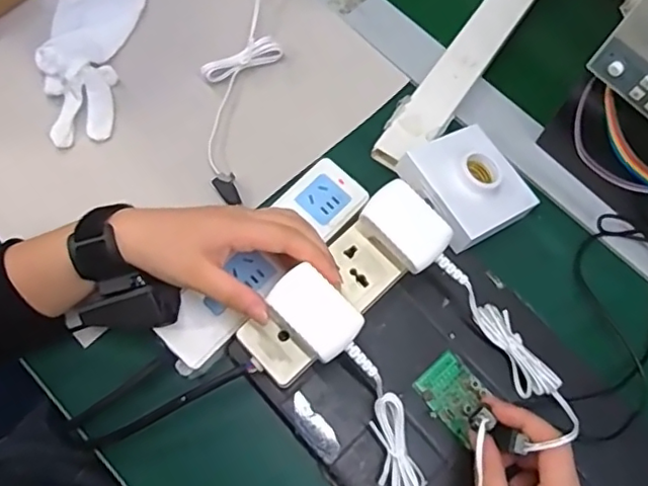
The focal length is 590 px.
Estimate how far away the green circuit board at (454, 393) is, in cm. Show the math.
Opposite edges: (413, 385), (472, 448)
Physical span ≈ 6.3 cm
Apparent span = √((472 - 413)² + (448 - 385)²) = 86 px
Depth = focal length × physical span / apparent span = 590 × 6.3 / 86 = 43.2 cm
